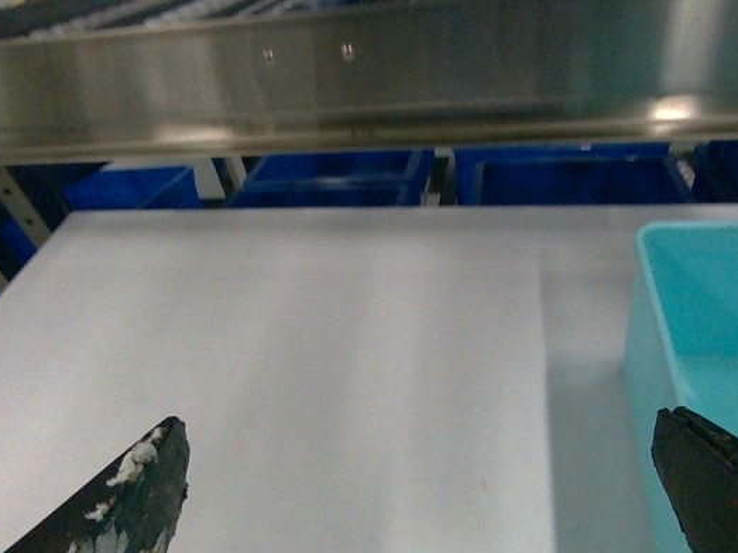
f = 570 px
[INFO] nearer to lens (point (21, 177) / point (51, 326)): Point (51, 326).
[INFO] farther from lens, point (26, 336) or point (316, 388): Point (26, 336).
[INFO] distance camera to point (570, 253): 44 centimetres.
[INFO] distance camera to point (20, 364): 44 centimetres.
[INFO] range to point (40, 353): 45 centimetres.
